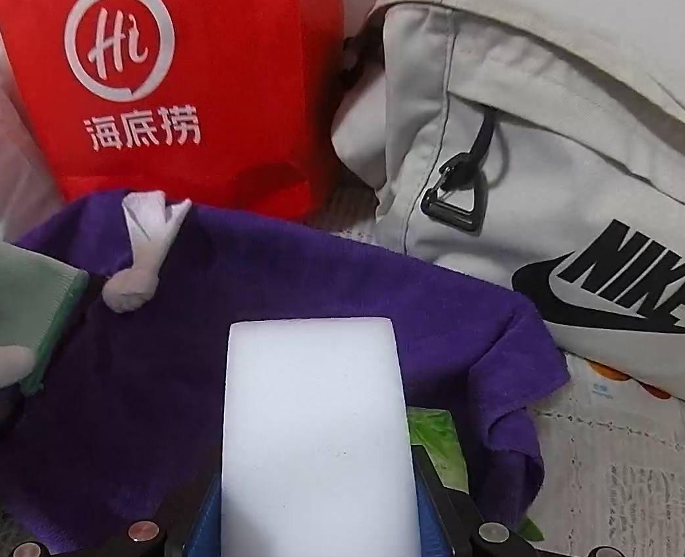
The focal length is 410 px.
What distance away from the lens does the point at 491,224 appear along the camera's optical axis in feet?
0.637

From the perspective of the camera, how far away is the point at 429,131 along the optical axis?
206 mm

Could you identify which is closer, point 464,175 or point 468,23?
point 468,23

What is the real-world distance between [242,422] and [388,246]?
0.163 metres

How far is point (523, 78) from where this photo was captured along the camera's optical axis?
160 mm

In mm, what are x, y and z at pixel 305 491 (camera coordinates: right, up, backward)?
(-9, -53, -91)

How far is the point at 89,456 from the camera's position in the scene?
0.533ft

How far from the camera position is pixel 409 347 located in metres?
0.210

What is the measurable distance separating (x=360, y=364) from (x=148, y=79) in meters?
0.215

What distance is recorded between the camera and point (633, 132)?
0.153 meters

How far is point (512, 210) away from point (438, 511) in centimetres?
15.1

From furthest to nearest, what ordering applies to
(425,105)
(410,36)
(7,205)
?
1. (7,205)
2. (425,105)
3. (410,36)

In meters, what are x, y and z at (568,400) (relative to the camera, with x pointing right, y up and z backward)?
(0.134, -0.065, -0.204)

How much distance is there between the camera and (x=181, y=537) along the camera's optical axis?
6.3 centimetres

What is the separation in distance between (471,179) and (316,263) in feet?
0.330

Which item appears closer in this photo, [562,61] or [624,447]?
[562,61]

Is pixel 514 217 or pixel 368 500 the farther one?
pixel 514 217

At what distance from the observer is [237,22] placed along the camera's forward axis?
0.183 m

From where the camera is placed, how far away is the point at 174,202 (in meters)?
0.259

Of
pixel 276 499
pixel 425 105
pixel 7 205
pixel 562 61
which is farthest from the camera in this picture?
pixel 7 205

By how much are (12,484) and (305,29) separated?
0.893 feet

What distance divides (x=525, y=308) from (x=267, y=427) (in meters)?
0.160

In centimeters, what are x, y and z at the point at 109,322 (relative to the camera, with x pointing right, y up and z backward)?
(-14.6, -2.2, -22.3)
